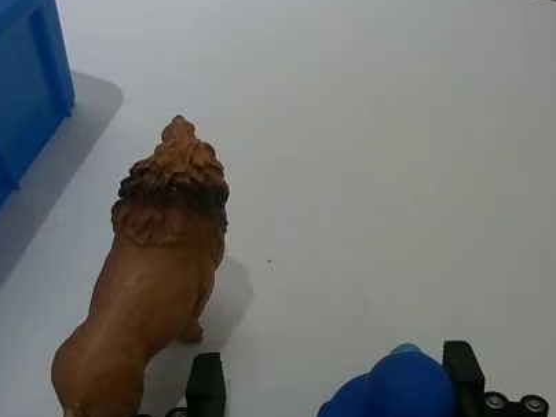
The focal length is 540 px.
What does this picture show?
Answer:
A brown toy lion stands on a white surface near a blue box, with a rounded blue object at the bottom and dark gripper fingers at the lower edge.
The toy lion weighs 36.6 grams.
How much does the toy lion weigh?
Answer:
36.6 grams
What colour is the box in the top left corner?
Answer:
Blue
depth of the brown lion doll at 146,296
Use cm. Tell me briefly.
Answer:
15.0 cm.
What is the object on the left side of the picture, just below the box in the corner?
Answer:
A toy lion
